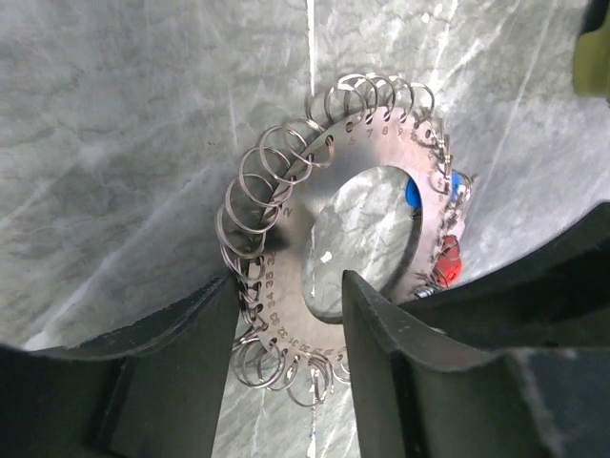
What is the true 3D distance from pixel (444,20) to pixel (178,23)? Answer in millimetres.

135 mm.

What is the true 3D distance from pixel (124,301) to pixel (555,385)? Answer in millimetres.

127 mm.

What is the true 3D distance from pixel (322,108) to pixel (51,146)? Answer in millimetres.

96 mm.

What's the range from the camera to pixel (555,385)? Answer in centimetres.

3.1 cm.

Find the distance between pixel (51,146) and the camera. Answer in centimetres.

9.9 cm.

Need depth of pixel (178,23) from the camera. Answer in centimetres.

10.8 cm.

